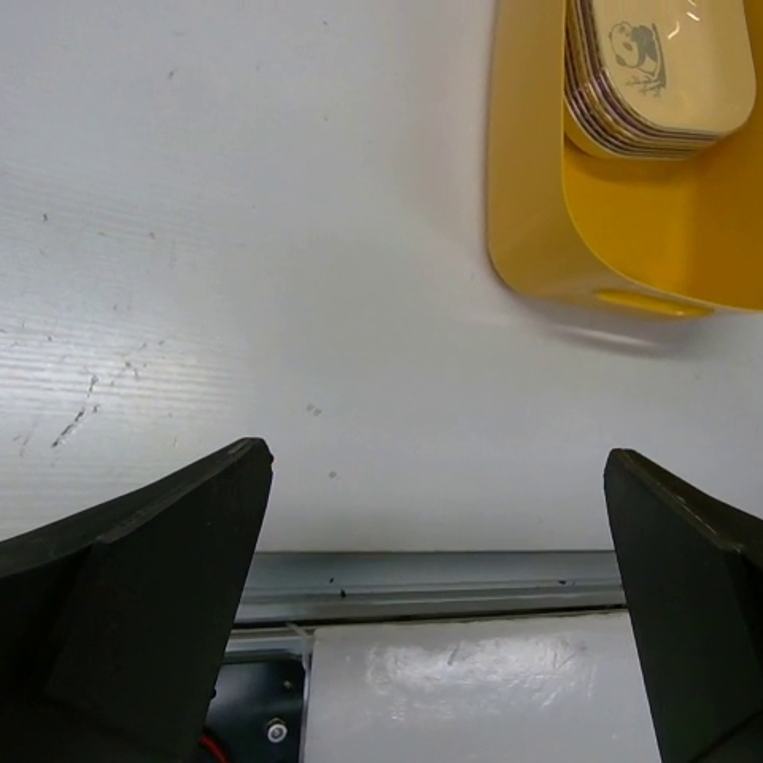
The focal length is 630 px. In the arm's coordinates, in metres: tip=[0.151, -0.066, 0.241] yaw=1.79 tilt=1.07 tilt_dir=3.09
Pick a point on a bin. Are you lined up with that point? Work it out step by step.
Bin: at (658, 175)
Going straight down, the gripper lands at: (275, 462)
Gap right in the image: about 0.286 m
Gap up in the image: about 0.230 m
Image right, in the arm's axes = (cos(yaw), sin(yaw)) = (cos(1.79), sin(1.79)) = (-0.217, 0.976)
Image up, in the arm's axes = (-sin(yaw), cos(yaw)) = (-0.976, -0.217)
Move = gap right * image right + gap up * image up = 0.286 * (-0.217, 0.976) + 0.230 * (-0.976, -0.217) = (-0.287, 0.229) m
Target = tip + move = (0.151, -0.066) + (-0.287, 0.229) = (-0.136, 0.163) m
Distance to move = sqrt((-0.287)^2 + 0.229^2) = 0.367 m
Lined up (within 0.02 m)? 0.367 >= 0.02, so no
